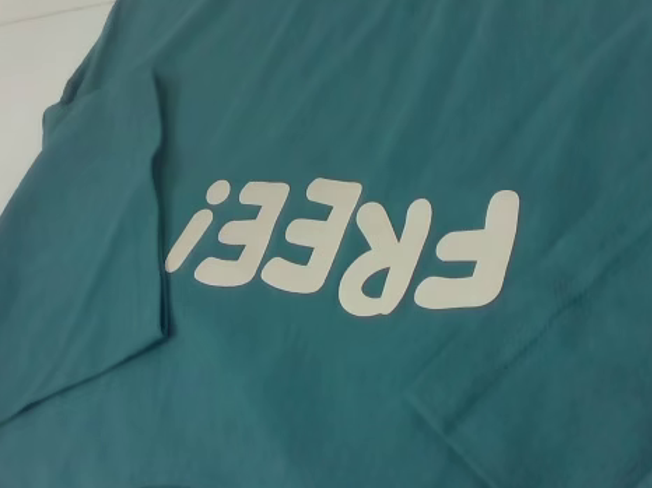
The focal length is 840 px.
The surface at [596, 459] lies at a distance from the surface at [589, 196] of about 9 cm.
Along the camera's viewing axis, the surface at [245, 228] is 38 cm out.
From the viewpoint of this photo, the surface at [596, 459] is 24 cm away.
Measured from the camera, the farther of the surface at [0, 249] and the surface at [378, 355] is the surface at [0, 249].
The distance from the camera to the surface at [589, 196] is 29 cm.
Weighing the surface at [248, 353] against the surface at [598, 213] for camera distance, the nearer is the surface at [598, 213].
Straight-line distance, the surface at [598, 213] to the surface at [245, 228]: 16 cm.
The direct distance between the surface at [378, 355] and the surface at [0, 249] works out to 28 cm.
